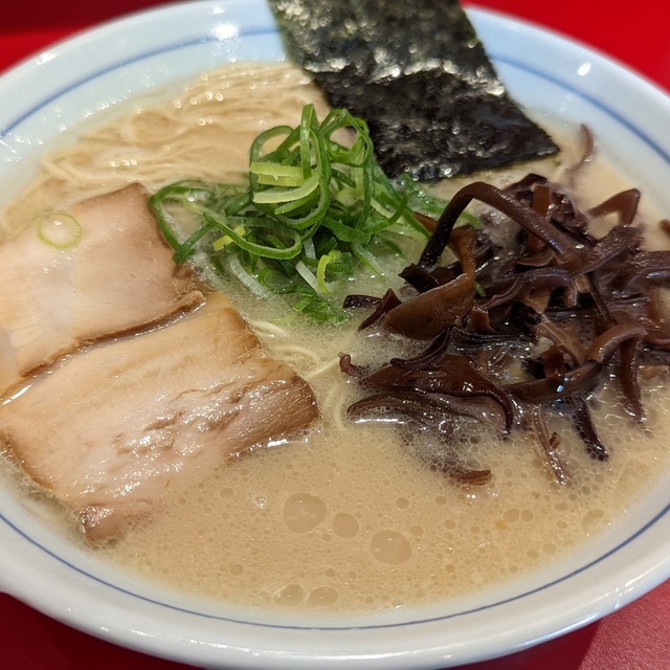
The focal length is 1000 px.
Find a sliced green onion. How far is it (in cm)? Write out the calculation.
Position in the image: (298, 214)
Edge pixels: (162, 230), (445, 203)
Span in the image = sqrt((445 - 162)^2 + (230 - 203)^2) = 284 px
True span: about 7.5 cm
Distance from the camera = focal length * true span / span in the image = 1000 * 7.5 / 284 = 26.4 cm
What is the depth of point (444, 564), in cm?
21.5
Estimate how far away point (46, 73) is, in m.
0.291
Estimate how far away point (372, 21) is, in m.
0.335
